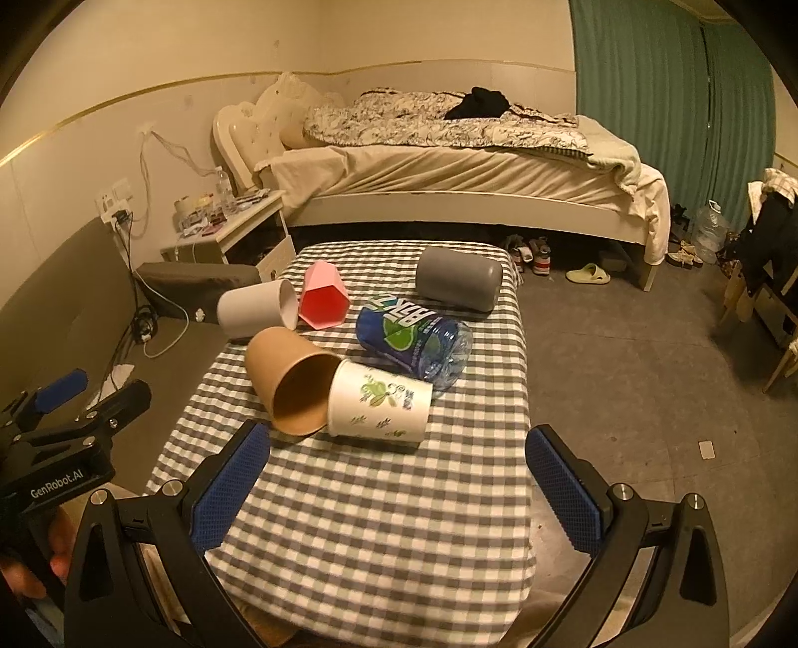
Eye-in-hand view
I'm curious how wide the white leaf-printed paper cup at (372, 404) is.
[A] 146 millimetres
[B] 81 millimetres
B
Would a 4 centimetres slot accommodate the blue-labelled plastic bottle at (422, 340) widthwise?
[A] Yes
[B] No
B
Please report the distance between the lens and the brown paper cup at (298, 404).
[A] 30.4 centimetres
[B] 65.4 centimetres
A
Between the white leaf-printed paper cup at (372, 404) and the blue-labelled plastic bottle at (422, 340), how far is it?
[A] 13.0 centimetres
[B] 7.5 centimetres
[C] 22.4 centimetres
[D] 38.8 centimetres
B
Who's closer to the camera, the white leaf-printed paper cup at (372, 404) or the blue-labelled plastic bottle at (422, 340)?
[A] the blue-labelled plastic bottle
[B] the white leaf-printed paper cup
B
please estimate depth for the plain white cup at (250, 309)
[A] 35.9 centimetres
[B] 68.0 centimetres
A
